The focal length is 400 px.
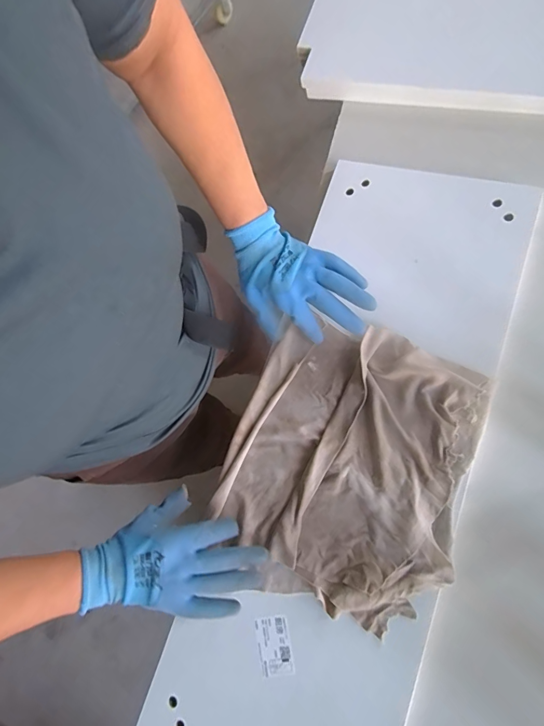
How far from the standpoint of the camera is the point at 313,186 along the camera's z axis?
5.459ft

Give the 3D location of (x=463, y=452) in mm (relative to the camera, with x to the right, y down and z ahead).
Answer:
(221, 103, 458)

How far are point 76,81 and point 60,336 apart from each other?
0.418 feet

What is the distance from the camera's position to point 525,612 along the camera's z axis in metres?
0.426

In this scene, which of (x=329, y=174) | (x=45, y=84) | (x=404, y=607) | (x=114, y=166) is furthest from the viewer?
(x=329, y=174)

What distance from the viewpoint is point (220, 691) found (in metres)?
0.462

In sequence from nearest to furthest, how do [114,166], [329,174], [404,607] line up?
[114,166], [404,607], [329,174]

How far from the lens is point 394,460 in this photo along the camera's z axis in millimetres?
466

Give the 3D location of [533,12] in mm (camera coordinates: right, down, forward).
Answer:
(508, -680, 771)

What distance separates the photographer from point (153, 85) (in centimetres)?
36.2

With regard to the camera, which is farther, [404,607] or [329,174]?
[329,174]

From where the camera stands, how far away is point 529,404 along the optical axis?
47.3 centimetres

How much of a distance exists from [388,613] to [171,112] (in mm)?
564

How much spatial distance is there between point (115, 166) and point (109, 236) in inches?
1.46

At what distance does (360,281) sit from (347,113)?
335 millimetres

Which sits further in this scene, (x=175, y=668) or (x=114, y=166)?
(x=175, y=668)

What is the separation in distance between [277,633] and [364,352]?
34.6 cm

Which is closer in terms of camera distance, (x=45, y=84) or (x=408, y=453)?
(x=45, y=84)

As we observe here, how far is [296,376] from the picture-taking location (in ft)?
1.723

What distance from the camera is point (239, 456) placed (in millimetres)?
510

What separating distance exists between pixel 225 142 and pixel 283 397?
0.989 ft

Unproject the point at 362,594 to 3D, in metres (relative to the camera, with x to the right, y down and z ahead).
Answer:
(0.099, 0.252, 0.433)

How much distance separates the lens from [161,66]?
1.152ft
